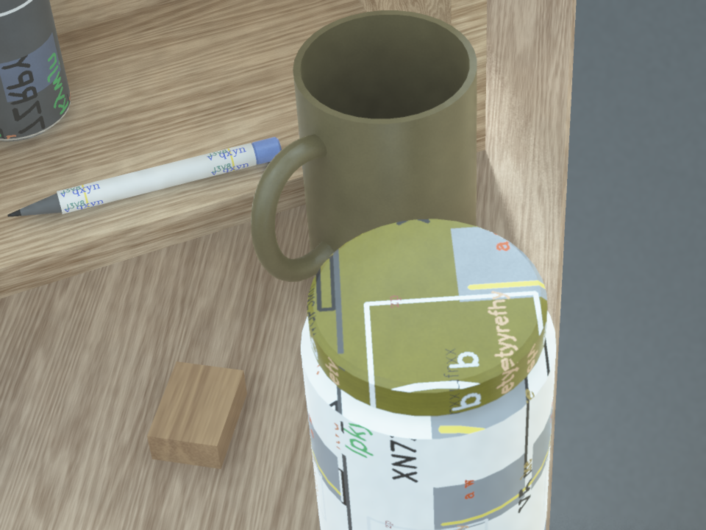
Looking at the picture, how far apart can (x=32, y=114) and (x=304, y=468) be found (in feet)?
0.76

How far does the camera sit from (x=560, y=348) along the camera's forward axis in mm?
1593

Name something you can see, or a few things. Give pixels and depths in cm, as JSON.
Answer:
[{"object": "jar", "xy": [429, 381], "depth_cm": 48.0}, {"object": "block", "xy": [197, 415], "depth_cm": 63.9}]

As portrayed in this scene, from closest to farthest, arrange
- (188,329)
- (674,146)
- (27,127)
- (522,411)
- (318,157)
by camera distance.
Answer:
(522,411)
(318,157)
(188,329)
(27,127)
(674,146)

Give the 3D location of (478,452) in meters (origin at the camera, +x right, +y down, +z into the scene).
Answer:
(0.039, 0.059, 0.498)

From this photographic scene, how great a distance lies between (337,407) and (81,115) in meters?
0.33

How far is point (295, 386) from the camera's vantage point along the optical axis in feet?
2.19

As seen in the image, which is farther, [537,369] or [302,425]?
[302,425]

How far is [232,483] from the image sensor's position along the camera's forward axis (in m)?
0.63

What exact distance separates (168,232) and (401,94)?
0.406 ft

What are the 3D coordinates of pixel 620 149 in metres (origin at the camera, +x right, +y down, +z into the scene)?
(0.303, -0.131, 1.802)

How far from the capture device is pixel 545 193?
0.74 meters

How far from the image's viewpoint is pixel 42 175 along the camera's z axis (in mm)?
745

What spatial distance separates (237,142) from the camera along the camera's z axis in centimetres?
75.4

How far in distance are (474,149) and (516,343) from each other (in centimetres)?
19.0

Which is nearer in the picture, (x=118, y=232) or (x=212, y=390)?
(x=212, y=390)

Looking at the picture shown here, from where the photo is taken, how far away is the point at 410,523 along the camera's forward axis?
521mm

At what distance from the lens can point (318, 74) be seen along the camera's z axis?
0.67 metres
